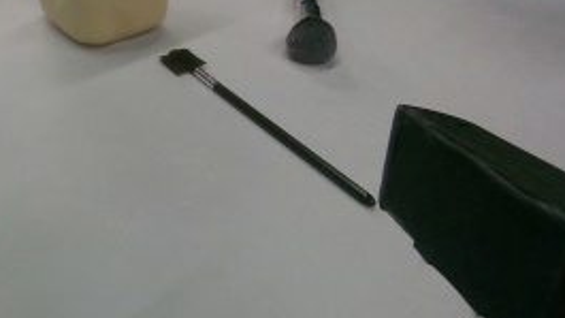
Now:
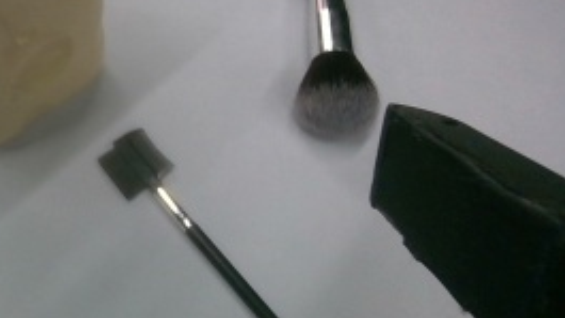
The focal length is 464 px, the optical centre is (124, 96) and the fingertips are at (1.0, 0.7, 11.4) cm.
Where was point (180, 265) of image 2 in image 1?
[209, 105]
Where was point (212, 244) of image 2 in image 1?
[231, 92]
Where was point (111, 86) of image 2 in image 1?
[167, 35]
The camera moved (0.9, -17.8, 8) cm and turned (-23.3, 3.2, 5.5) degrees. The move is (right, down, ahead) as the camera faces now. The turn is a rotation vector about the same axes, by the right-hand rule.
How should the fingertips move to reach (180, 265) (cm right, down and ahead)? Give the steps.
Match in image 1: (209, 105)
Lens distortion: small
Corrected for the turn = (209, 105) rotated by (23.3, -3.2, -5.5) degrees = (179, -100)
Disparity in y = -100 - 265 = -365 px
Pixels from centre = -100 - 96 = -196 px
Depth = (focal length × move down - pixels from centre × move ahead) / disparity = (464 × (-17.8) - (-196) × 8) / (-365) = (-8259.2 - (-1568)) / (-365) = -6691.2 / (-365) = 18.3 cm
Right of the camera = (x - centre x) × depth / focal length = (180 - 124) × 18.3 / 464 = 2.2 cm
Down from the camera = (y - centre y) × depth / focal length = (265 - 96) × 18.3 / 464 = 6.7 cm
From the fingertips = (right, down, depth) - fingertips = (2.2, 6.7, 18.3) - (1.0, 0.7, 11.4) = (1.2, 6.0, 6.9) cm
Between the fingers? no
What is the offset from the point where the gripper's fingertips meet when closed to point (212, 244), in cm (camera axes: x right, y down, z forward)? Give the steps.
Match in image 1: (231, 92)
Lens distortion: small
Corrected for the turn = (231, 92) rotated by (23.3, -3.2, -5.5) degrees = (202, -117)
Disparity in y = -117 - 244 = -361 px
Pixels from centre = -117 - 96 = -213 px
Depth = (focal length × move down - pixels from centre × move ahead) / disparity = (464 × (-17.8) - (-213) × 8) / (-361) = (-8259.2 - (-1704)) / (-361) = -6555.2 / (-361) = 18.2 cm
Right of the camera = (x - centre x) × depth / focal length = (212 - 124) × 18.2 / 464 = 3.5 cm
Down from the camera = (y - centre y) × depth / focal length = (244 - 96) × 18.2 / 464 = 5.8 cm
From the fingertips = (right, down, depth) - fingertips = (3.5, 5.8, 18.2) - (1.0, 0.7, 11.4) = (2.5, 5.1, 6.8) cm
Between the fingers? no
